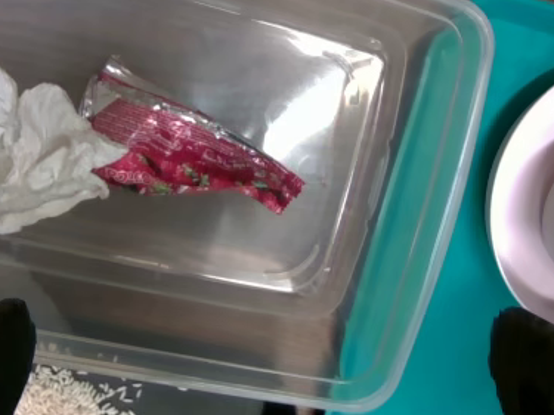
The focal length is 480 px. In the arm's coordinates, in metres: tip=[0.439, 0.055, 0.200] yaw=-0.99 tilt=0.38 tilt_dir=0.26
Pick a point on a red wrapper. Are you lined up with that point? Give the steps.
Red wrapper: at (189, 157)
Spot straight below the gripper: (223, 188)
Gap right in the image ≈ -0.018 m
Gap up in the image ≈ 0.018 m
Image right, in the arm's axes = (cos(yaw), sin(yaw)) = (cos(-0.99), sin(-0.99)) = (0.549, -0.836)
Image up, in the arm's axes = (-sin(yaw), cos(yaw)) = (0.836, 0.549)
Move = gap right × image right + gap up × image up = -0.018 × (0.549, -0.836) + 0.018 × (0.836, 0.549) = (0.005, 0.025) m
Goal = tip + move = (0.439, 0.055) + (0.005, 0.025) = (0.444, 0.080) m
Distance to move = √(0.005² + 0.025²) = 0.025 m
Lined up (within 0.02 m)? 0.025 ≥ 0.02, so no
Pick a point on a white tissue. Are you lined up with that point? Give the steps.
White tissue: at (28, 149)
Spot straight below the gripper: (223, 188)
Gap right in the image ≈ -0.098 m
Gap up in the image ≈ 0.022 m
Image right, in the arm's axes = (cos(yaw), sin(yaw)) = (cos(-0.99), sin(-0.99)) = (0.549, -0.836)
Image up, in the arm's axes = (-sin(yaw), cos(yaw)) = (0.836, 0.549)
Move = gap right × image right + gap up × image up = -0.098 × (0.549, -0.836) + 0.022 × (0.836, 0.549) = (-0.035, 0.094) m
Goal = tip + move = (0.439, 0.055) + (-0.035, 0.094) = (0.404, 0.149) m
Distance to move = √((-0.035)² + 0.094²) = 0.100 m
Lined up (within 0.02 m)? 0.100 ≥ 0.02, so no
